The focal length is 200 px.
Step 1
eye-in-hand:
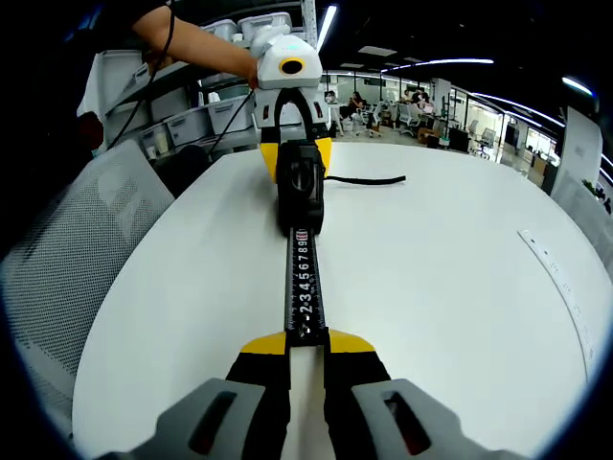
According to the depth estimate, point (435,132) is 3.5 meters from the camera.
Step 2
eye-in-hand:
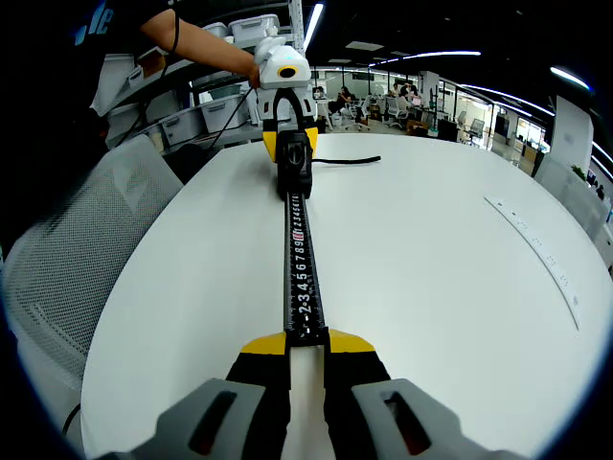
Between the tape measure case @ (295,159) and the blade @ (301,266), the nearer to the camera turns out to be the blade.
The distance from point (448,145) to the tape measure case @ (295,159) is 0.7 meters.
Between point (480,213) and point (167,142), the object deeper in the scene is point (167,142).
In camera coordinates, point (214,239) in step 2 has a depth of 0.2 meters.
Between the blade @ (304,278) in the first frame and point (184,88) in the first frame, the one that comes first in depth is the blade @ (304,278) in the first frame.
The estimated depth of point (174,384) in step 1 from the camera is 0.1 meters.
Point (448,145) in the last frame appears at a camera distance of 0.6 meters.
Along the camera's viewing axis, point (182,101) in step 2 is 1.8 meters out.
